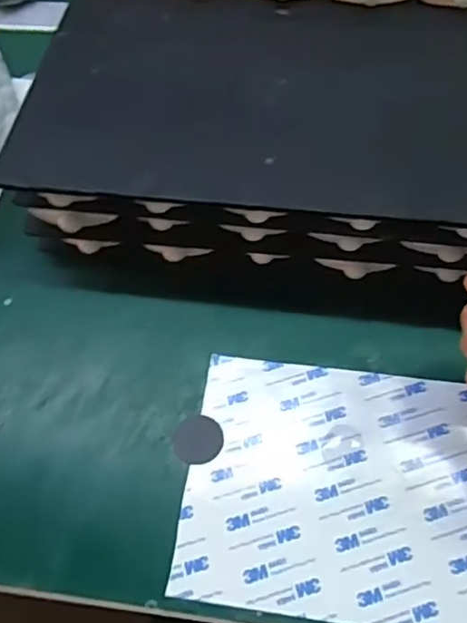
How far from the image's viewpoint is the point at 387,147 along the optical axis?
40.5 centimetres

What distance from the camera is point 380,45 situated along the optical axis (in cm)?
41.0

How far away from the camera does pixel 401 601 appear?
0.308 meters

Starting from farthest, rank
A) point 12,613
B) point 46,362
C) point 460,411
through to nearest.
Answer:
point 12,613 > point 46,362 > point 460,411

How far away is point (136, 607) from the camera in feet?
1.033

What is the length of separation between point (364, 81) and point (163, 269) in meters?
0.190

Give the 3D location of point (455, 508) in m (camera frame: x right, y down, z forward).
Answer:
(0.120, 0.106, 0.327)

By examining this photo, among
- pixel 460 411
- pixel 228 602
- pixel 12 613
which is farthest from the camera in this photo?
pixel 12 613

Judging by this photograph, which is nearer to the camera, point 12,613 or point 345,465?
point 345,465

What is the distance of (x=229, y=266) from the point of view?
0.401 m

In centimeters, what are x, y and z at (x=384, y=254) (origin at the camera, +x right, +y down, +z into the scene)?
(9.3, -3.5, 36.8)

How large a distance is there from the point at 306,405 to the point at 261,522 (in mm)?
71

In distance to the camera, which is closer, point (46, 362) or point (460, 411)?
point (460, 411)

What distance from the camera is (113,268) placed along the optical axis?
1.364 ft

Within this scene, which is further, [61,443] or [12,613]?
[12,613]

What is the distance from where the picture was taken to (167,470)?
347mm

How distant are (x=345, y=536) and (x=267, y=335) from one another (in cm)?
12.9

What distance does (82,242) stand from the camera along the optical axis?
413 mm

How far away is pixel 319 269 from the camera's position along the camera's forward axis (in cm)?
39.9

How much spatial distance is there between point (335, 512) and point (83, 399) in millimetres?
165

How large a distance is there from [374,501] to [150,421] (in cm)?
13.6

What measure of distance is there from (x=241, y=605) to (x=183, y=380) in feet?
0.421

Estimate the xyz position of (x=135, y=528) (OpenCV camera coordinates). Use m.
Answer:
(-0.054, 0.119, 0.334)
